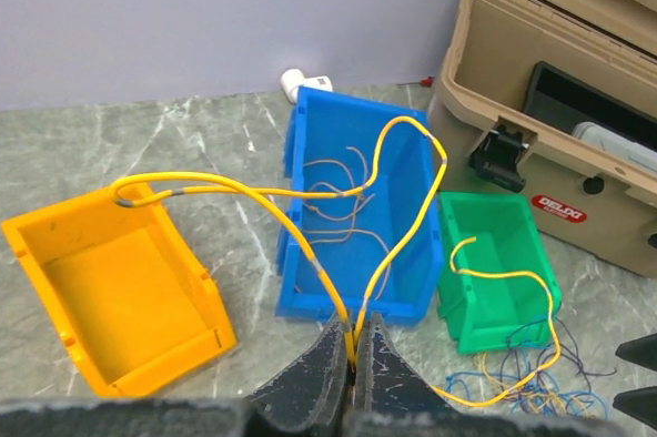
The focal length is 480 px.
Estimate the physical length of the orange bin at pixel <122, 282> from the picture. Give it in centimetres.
18.4 cm
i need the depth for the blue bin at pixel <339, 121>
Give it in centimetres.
55.6 cm
